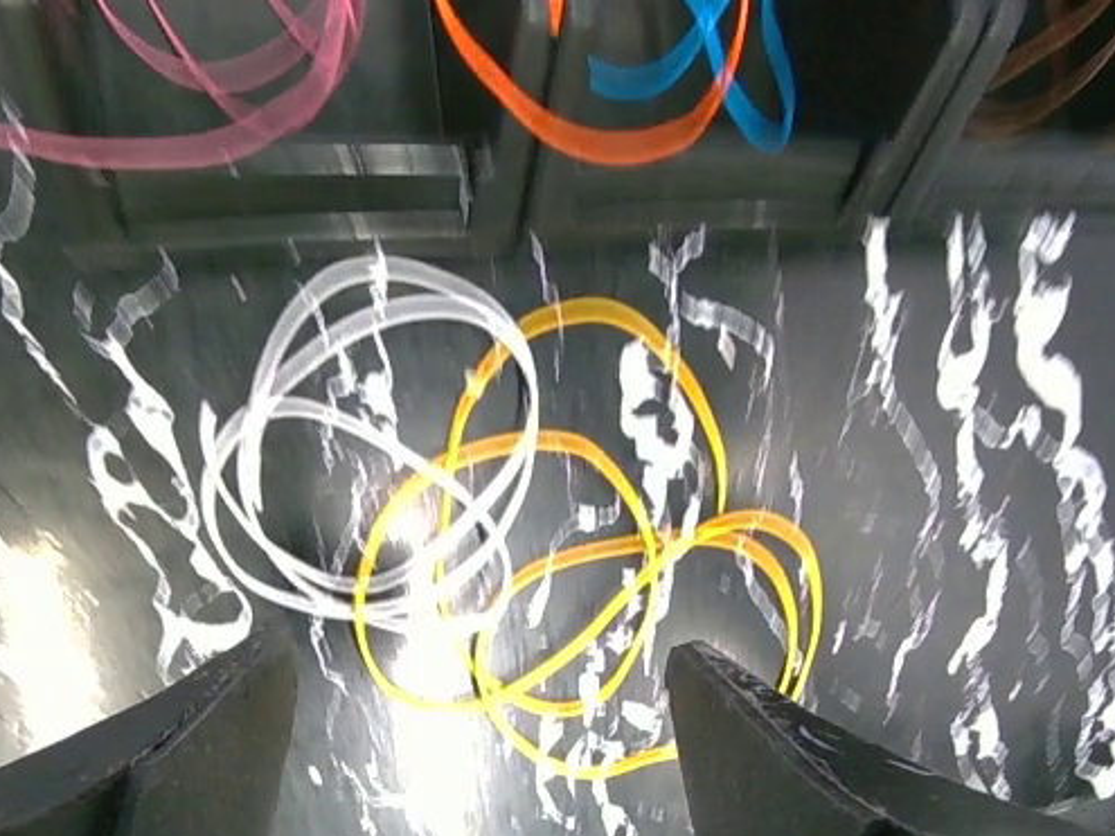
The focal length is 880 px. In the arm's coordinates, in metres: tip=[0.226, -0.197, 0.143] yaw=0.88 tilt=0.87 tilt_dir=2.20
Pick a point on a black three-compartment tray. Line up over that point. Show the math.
Black three-compartment tray: at (413, 163)
Going straight down, the gripper lands at: (373, 597)
Gap right in the picture: about 0.002 m
Gap up in the picture: about 0.116 m
Picture right, in the arm's axes = (cos(yaw), sin(yaw)) = (cos(0.88), sin(0.88)) = (0.637, 0.771)
Picture up, in the arm's axes = (-sin(yaw), cos(yaw)) = (-0.771, 0.637)
Move = gap right * picture right + gap up * picture up = 0.002 * (0.637, 0.771) + 0.116 * (-0.771, 0.637) = (-0.088, 0.075) m
New position = tip + move = (0.226, -0.197) + (-0.088, 0.075) = (0.138, -0.122) m
Distance to move = sqrt((-0.088)^2 + 0.075^2) = 0.116 m
Lined up already (within 0.02 m)? 0.116 >= 0.02, so no
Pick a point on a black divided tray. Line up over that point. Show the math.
Black divided tray: at (879, 66)
Going straight down, the gripper lands at: (373, 597)
Gap right in the picture: about 0.139 m
Gap up in the picture: about 0.159 m
Picture right, in the arm's axes = (cos(yaw), sin(yaw)) = (cos(0.88), sin(0.88)) = (0.637, 0.771)
Picture up, in the arm's axes = (-sin(yaw), cos(yaw)) = (-0.771, 0.637)
Move = gap right * picture right + gap up * picture up = 0.139 * (0.637, 0.771) + 0.159 * (-0.771, 0.637) = (-0.034, 0.208) m
New position = tip + move = (0.226, -0.197) + (-0.034, 0.208) = (0.192, 0.011) m
Distance to move = sqrt((-0.034)^2 + 0.208^2) = 0.211 m
Lined up already (within 0.02 m)? 0.211 >= 0.02, so no
